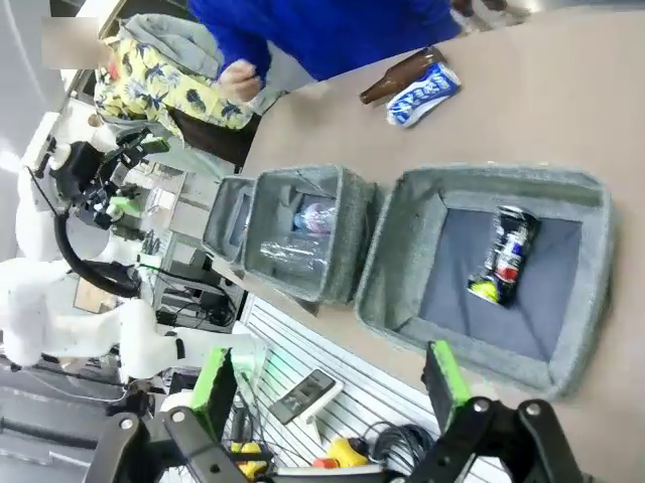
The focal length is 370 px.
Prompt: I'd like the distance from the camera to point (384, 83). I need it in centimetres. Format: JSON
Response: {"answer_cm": 62.8}

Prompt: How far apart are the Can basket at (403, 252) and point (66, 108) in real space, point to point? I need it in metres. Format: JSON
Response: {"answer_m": 5.968}

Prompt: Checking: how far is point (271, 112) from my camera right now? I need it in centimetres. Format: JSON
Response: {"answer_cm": 112.3}

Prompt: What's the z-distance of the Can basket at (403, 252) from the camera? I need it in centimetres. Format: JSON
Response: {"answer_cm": 51.0}

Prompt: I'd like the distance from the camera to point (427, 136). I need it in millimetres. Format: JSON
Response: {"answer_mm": 570}

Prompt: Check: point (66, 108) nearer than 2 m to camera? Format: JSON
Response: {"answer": false}

